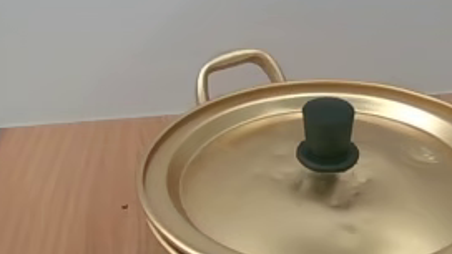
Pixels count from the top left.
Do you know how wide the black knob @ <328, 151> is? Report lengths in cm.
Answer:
approximately 2.0 centimetres
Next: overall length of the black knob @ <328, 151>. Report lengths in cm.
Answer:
approximately 3.3 centimetres
